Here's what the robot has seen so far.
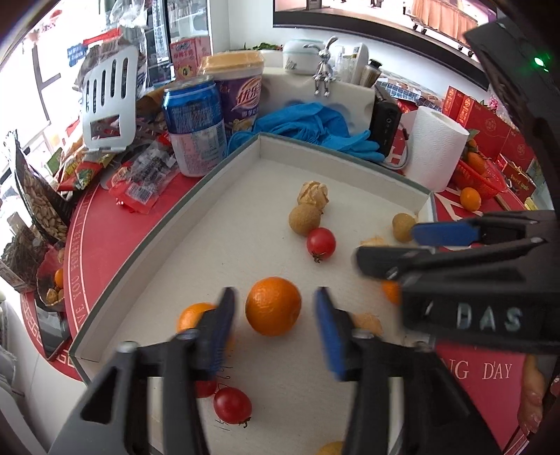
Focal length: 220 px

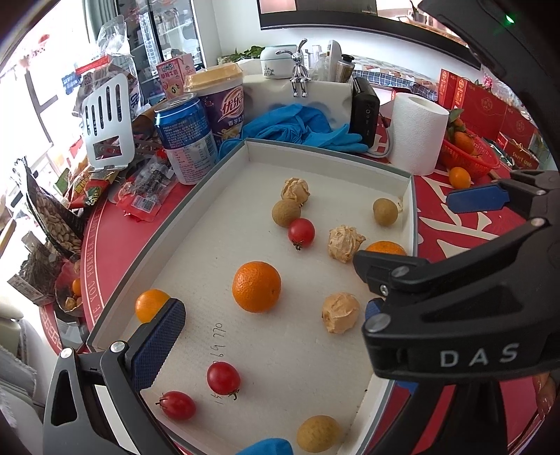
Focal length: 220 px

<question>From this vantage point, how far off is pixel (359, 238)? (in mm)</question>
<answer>Around 161 mm.</answer>
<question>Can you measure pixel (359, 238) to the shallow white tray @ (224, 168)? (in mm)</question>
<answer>Around 165 mm.</answer>
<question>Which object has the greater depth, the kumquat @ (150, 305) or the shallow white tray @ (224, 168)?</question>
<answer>The shallow white tray.</answer>
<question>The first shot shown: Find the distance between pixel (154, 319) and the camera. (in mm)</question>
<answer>Around 134 mm.</answer>
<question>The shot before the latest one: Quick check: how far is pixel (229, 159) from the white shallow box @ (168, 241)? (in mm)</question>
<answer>Around 99 mm.</answer>
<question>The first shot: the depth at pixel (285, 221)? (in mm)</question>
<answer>Around 191 mm.</answer>
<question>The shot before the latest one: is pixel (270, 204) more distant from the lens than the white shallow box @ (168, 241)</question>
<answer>Yes.</answer>
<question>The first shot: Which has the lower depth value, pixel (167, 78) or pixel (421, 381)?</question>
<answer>Pixel (421, 381).</answer>
